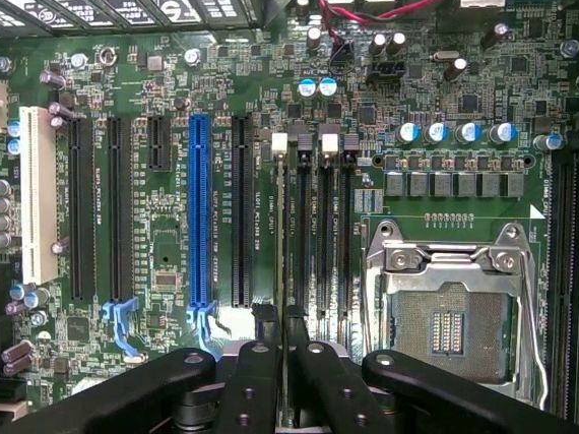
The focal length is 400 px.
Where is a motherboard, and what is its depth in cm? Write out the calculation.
Location: (360, 180)
Endpoints: (1, 209), (551, 205)
Apparent size = sqrt((551 - 1)**2 + (209 - 205)**2) = 550 px
True size ~ 26.9 cm
Distance from the camera = focal length * true size / apparent size = 400 * 26.9 / 550 = 19.6 cm
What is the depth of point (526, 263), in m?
0.180
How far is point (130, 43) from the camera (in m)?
0.199
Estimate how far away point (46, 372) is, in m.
0.211
